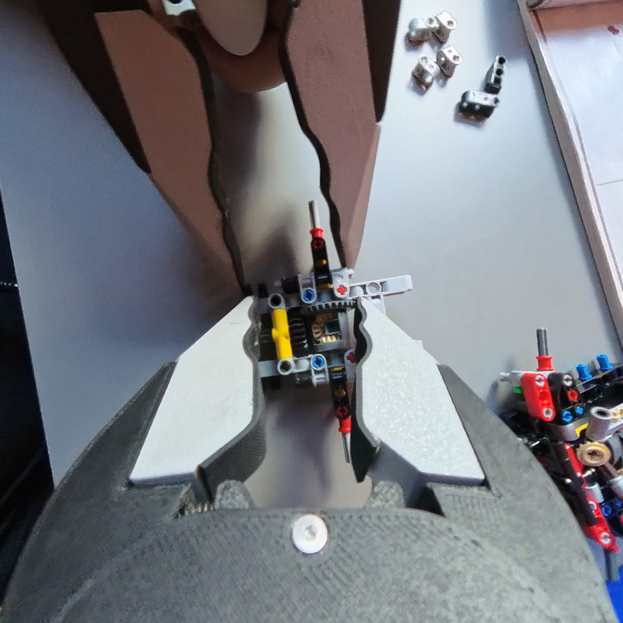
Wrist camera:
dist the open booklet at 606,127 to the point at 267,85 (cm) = 22
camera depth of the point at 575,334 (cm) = 18
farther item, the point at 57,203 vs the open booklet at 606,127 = open booklet at 606,127
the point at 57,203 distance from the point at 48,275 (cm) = 4
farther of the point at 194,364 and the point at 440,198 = point at 440,198
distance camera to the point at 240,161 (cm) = 18
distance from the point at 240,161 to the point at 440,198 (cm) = 12
